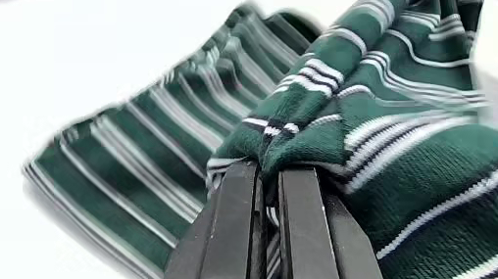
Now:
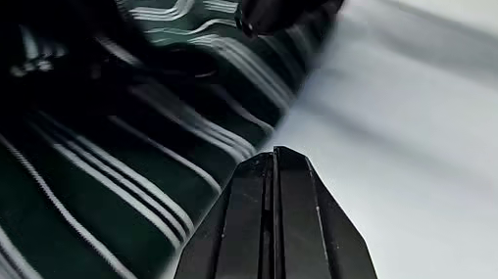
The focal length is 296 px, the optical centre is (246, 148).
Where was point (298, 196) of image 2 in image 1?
on the gripper
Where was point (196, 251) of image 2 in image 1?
on the gripper
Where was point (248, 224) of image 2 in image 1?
on the gripper
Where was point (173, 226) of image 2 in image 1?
hidden
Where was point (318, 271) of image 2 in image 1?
on the gripper
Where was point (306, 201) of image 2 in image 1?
on the gripper
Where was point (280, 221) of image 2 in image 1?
on the gripper
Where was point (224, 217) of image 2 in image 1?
on the gripper
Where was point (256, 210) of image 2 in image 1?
on the gripper
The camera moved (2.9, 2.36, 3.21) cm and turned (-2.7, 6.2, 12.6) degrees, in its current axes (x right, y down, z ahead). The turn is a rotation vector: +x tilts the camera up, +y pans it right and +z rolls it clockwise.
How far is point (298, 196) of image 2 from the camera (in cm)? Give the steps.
In image 1: it moves with the camera, so can't triangulate
Estimated depth ~ 6.8 cm
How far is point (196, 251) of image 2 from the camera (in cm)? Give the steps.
In image 1: it moves with the camera, so can't triangulate
Estimated depth ~ 6.0 cm
